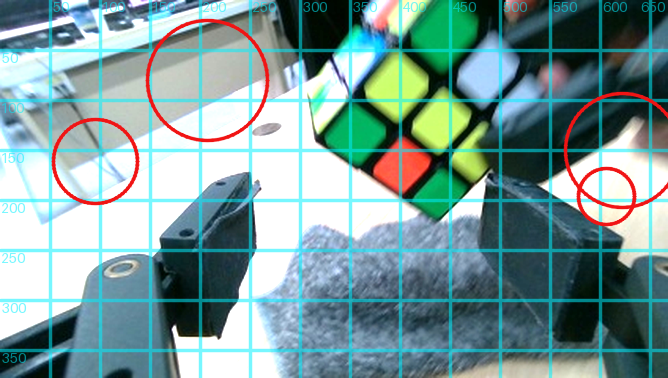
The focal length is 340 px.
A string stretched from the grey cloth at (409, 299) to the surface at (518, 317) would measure 0.07m.
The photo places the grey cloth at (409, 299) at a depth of 0.20m.
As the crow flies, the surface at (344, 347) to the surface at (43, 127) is 1.52m.
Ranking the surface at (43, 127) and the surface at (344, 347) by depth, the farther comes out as the surface at (43, 127).
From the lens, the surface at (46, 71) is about 1.20m away.
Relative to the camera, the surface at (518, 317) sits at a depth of 0.20m.
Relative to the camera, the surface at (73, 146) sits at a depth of 1.32m.
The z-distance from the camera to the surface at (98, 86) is 1.33m.
